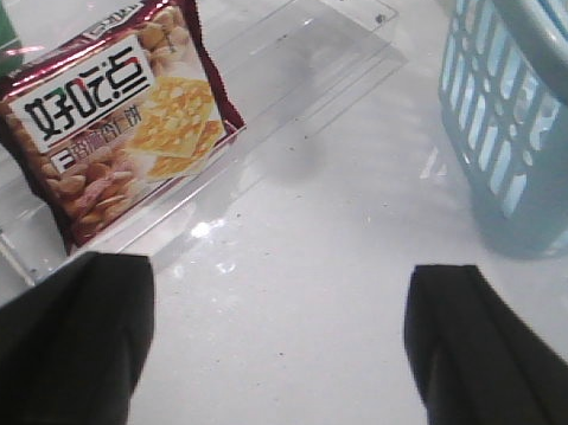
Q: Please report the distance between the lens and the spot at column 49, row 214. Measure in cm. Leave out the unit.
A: 41.5
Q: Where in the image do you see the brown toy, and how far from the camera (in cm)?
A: not in this picture
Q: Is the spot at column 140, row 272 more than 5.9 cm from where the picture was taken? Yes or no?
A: yes
